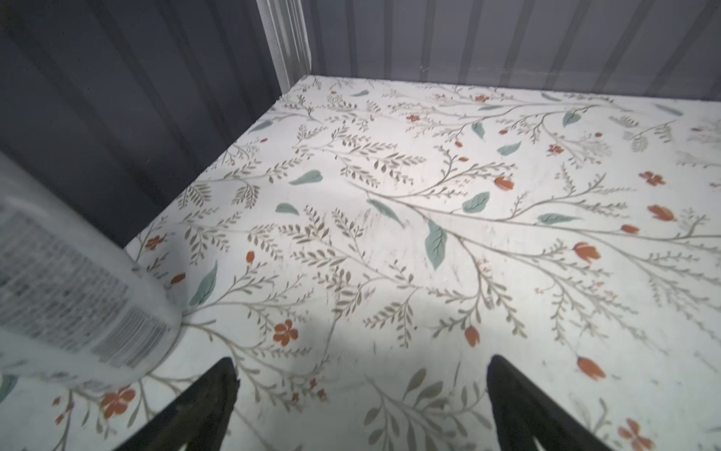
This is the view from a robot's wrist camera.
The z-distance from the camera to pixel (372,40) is 38 centimeters.
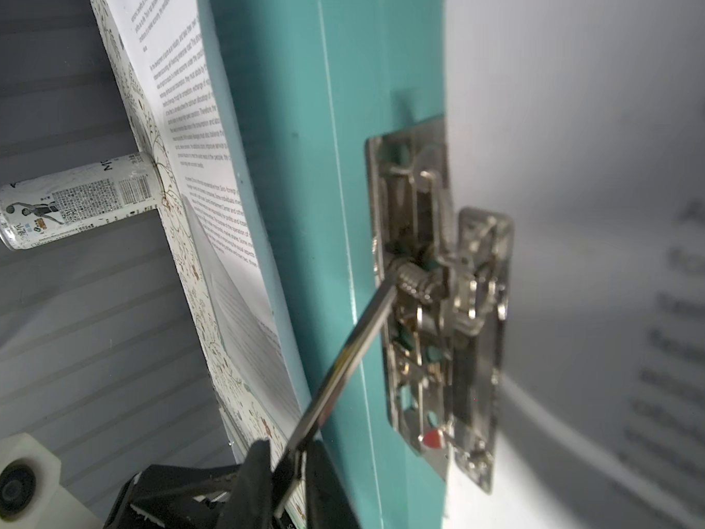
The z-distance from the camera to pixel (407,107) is 7 centimeters.
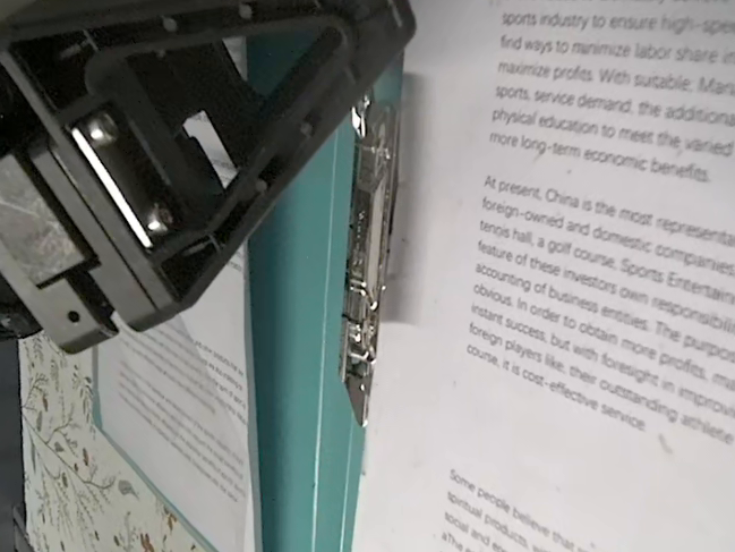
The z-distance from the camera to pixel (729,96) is 15 centimeters.
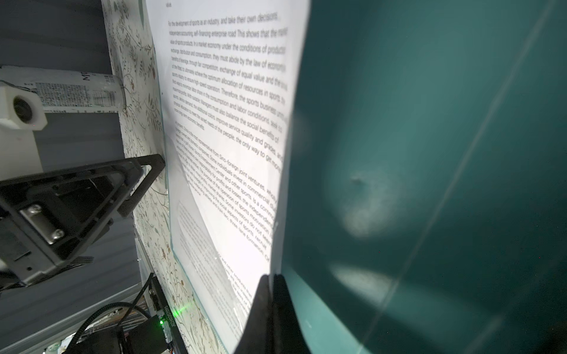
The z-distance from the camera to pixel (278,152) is 9 centimeters.
